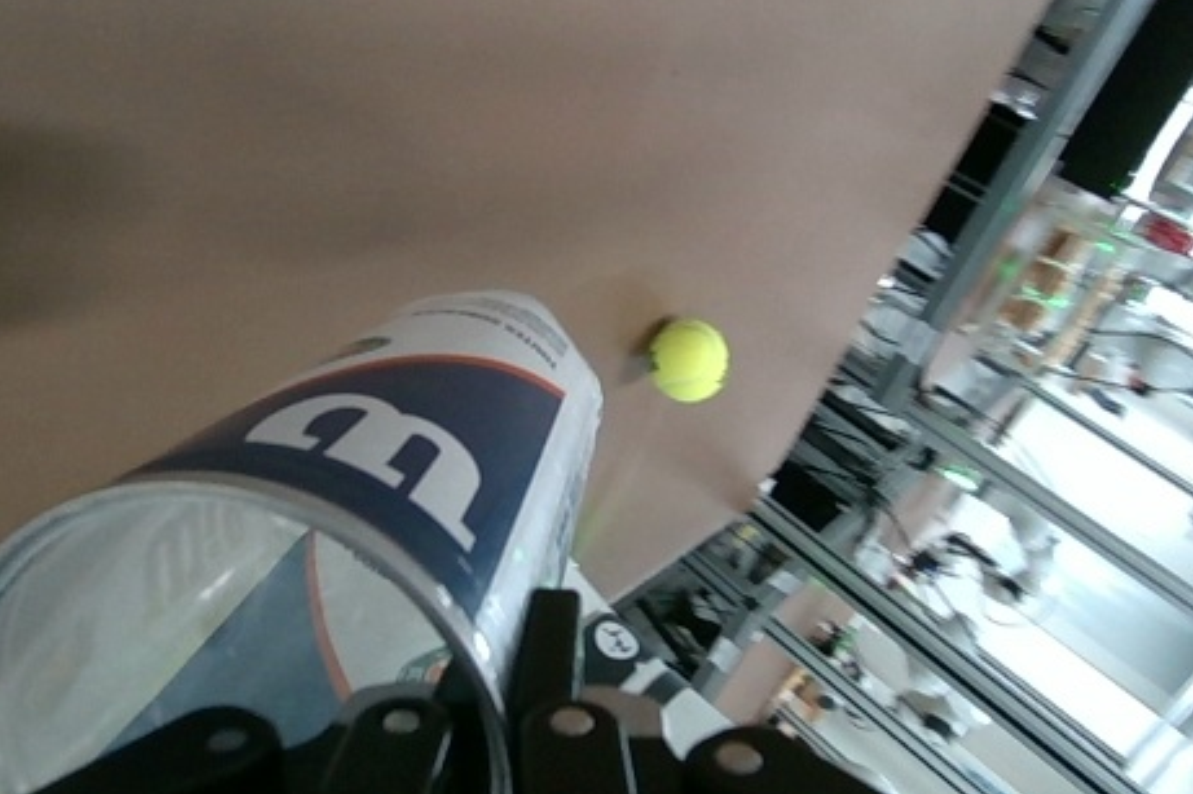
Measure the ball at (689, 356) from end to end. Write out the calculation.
Physical size ≈ 6.8 cm
Edges: (689, 319), (689, 402)
Size in pixels = 402 - 319 = 83 px
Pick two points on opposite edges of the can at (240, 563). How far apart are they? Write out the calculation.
Physical size ≈ 7.2 cm
Edges: (3, 543), (532, 588)
Size in pixels = √((532 - 3)² + (588 - 543)²) = 531 px
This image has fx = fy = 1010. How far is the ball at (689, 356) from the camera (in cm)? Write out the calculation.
Depth = focal length × physical size / size in pixels = 1010 × 6.8 / 83 = 82.7 cm
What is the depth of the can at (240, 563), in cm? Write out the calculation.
Depth = focal length × physical size / size in pixels = 1010 × 7.2 / 531 = 13.7 cm
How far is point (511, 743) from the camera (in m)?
0.127
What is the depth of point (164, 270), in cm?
40.7
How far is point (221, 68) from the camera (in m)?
0.374
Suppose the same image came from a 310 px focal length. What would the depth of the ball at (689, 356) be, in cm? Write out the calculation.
Depth = focal length × physical size / size in pixels = 310 × 6.8 / 83 = 25.4 cm
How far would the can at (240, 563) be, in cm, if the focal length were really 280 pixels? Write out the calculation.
Depth = focal length × physical size / size in pixels = 280 × 7.2 / 531 = 3.8 cm
